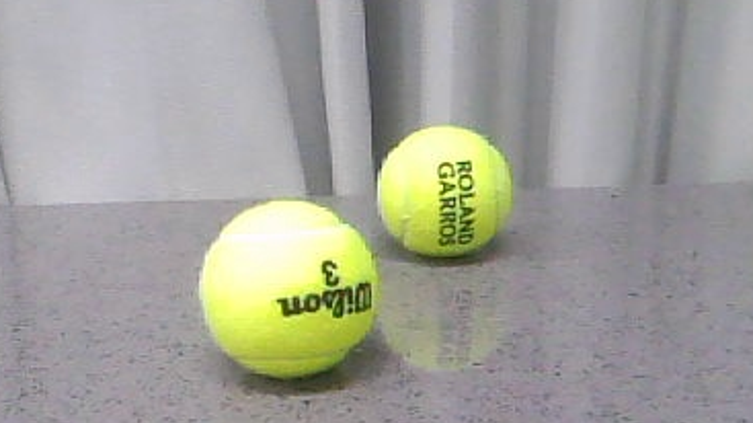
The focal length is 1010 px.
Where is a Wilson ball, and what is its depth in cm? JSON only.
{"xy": [290, 290], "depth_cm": 35.0}
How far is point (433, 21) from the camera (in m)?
0.600
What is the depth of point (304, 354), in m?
0.359
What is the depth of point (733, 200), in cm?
58.9
